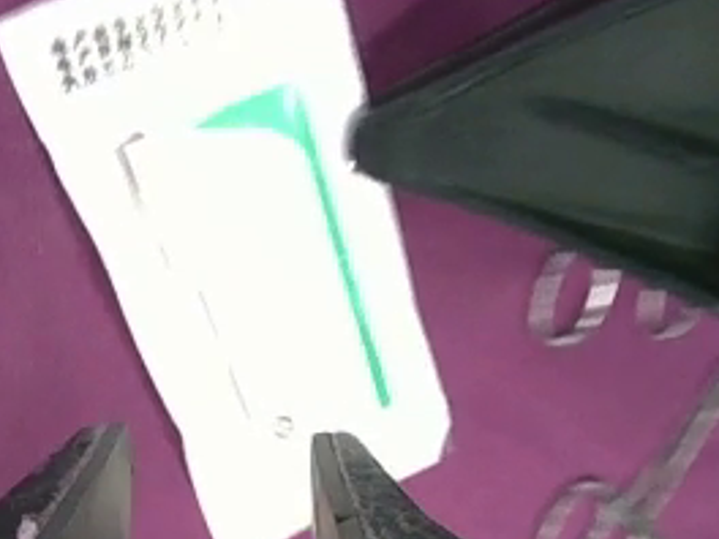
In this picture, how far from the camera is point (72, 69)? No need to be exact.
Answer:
roughly 19 centimetres
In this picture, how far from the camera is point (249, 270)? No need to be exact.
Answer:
roughly 22 centimetres
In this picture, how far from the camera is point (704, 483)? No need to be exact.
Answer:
roughly 34 centimetres
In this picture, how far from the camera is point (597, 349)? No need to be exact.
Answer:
roughly 29 centimetres
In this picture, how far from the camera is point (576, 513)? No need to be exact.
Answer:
roughly 31 centimetres
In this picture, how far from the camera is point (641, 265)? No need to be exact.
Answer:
roughly 20 centimetres
